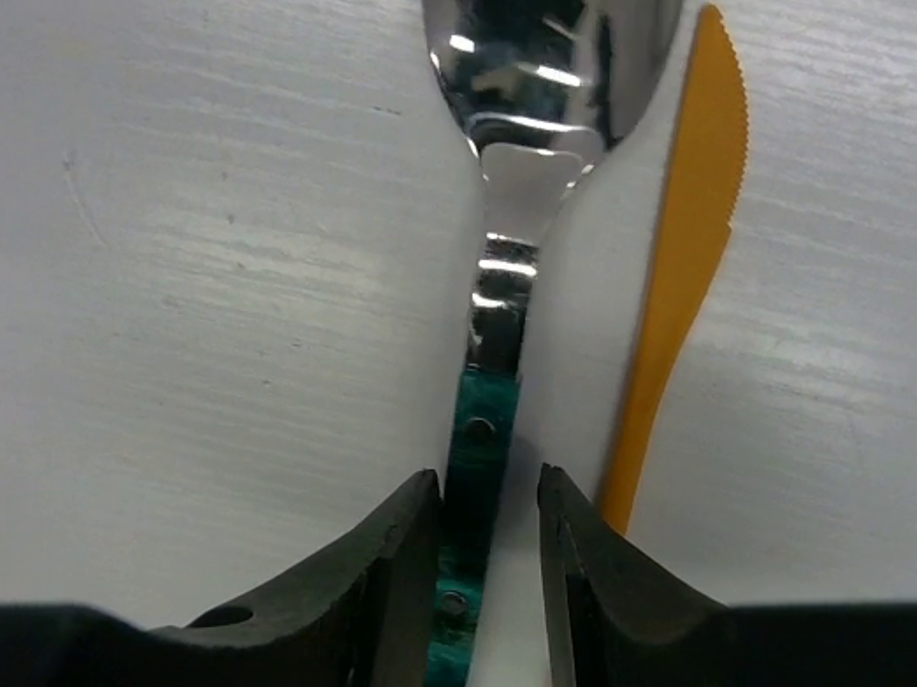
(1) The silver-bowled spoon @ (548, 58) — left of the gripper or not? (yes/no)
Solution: No.
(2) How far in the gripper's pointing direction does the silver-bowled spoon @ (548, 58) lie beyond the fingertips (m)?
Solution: 0.040 m.
